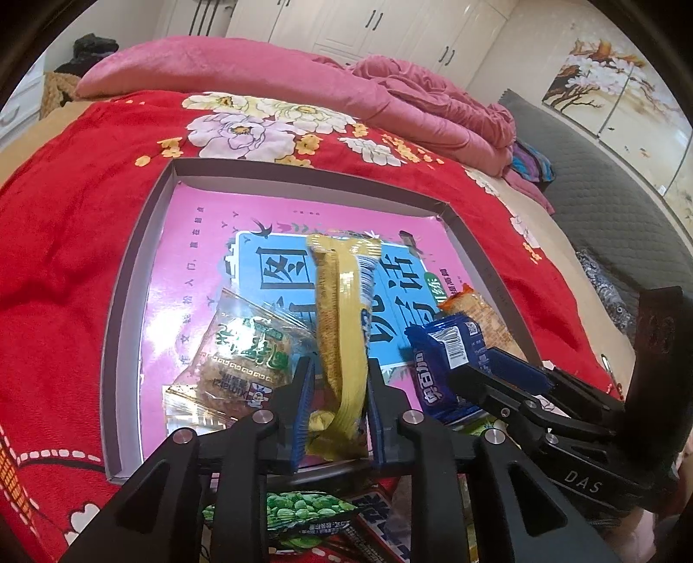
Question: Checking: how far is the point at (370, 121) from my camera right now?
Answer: 20.7 in

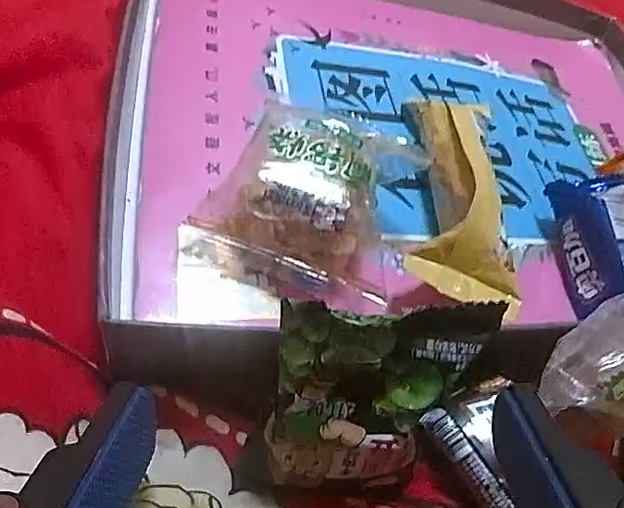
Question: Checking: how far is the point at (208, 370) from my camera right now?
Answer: 5.8 in

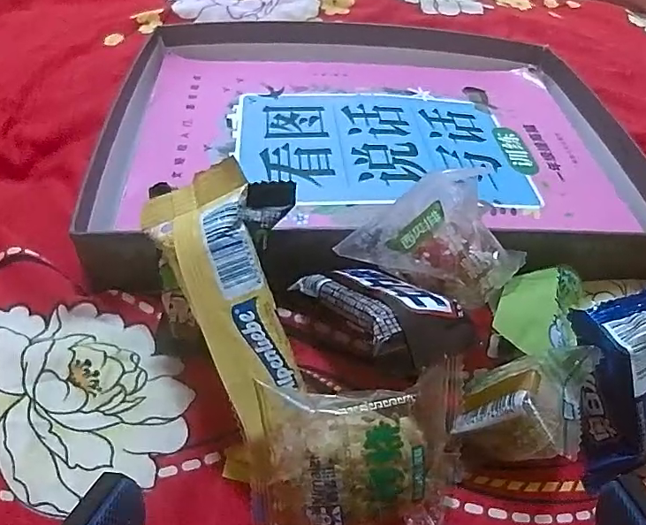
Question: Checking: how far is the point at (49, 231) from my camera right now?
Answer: 9.7 in

